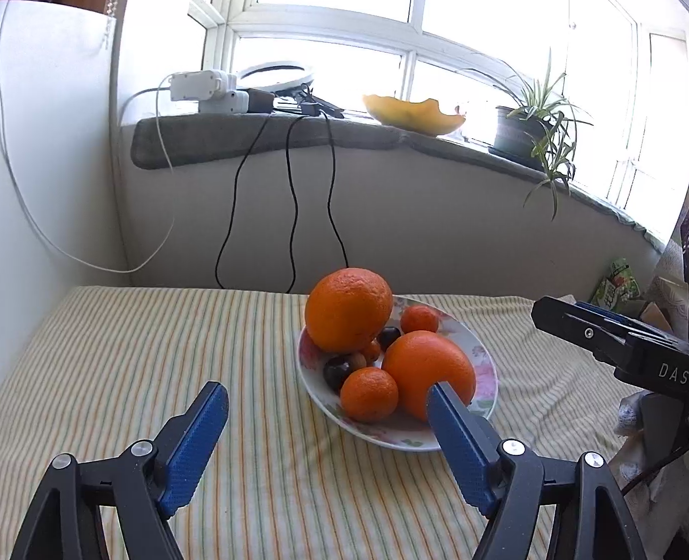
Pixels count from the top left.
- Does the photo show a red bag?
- no
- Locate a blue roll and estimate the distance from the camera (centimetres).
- I can't find the blue roll in this picture.
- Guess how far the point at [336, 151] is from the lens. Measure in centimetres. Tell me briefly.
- Estimated at 43 centimetres.
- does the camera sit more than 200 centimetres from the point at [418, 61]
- no
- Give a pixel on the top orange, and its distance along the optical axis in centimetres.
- [349, 309], 22 centimetres
